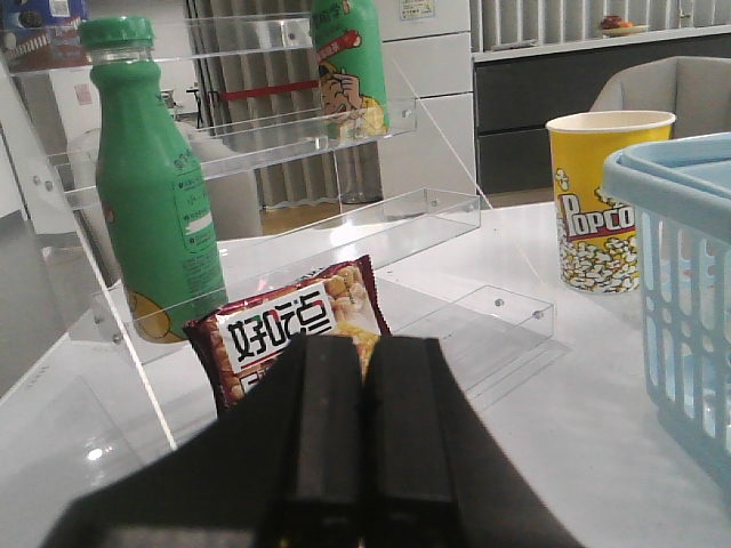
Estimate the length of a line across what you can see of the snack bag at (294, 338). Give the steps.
True size ≈ 13.2 cm
Endpoints: (207, 371), (378, 308)
Size in the image = √((378 − 207)² + (371 − 308)²) = 182 px
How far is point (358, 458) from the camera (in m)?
0.08
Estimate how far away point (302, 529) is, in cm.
7.2
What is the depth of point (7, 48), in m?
0.41
